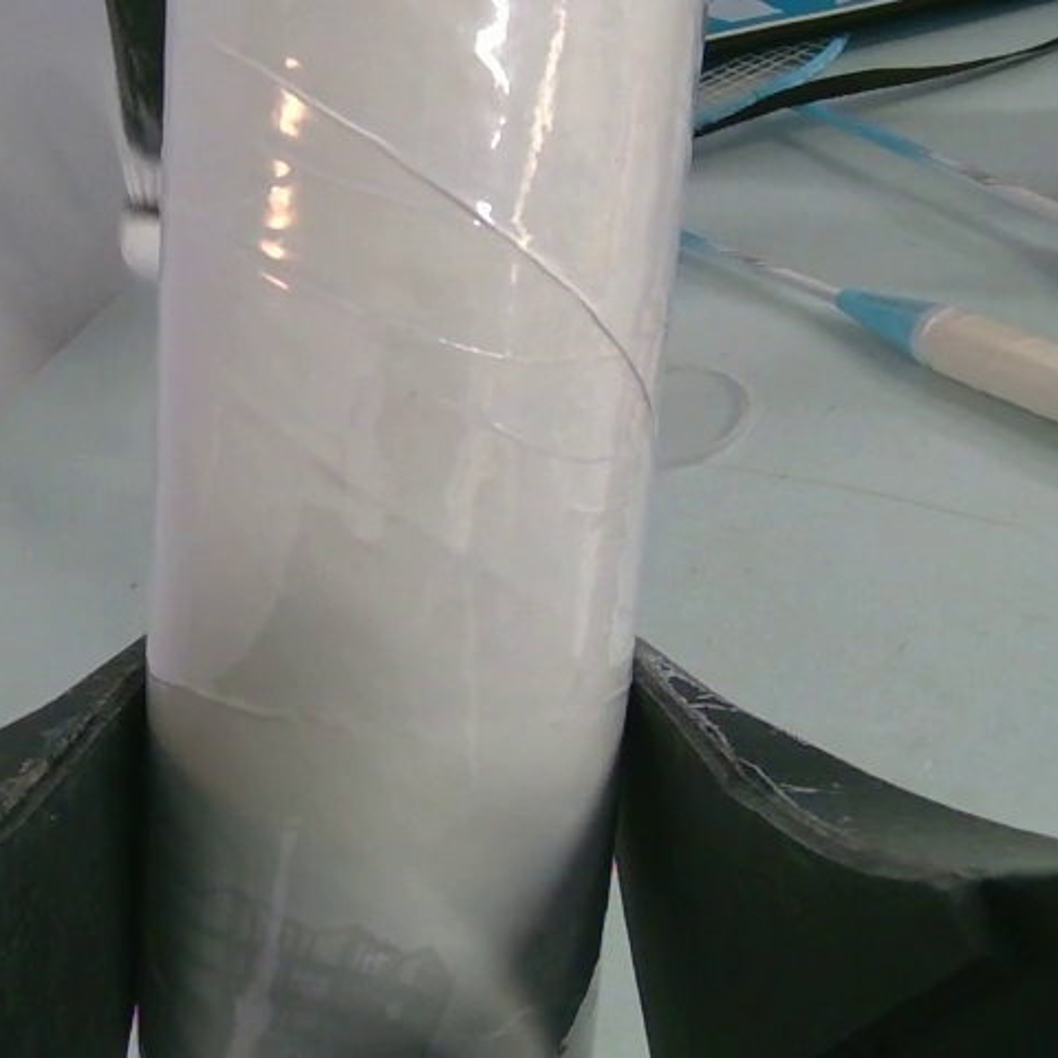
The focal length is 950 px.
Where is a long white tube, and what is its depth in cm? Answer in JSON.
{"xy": [426, 148], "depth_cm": 8.6}
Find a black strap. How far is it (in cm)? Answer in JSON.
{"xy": [860, 82], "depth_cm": 52.7}
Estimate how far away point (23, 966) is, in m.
0.081
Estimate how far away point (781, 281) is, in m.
0.454
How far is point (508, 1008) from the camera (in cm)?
10.4
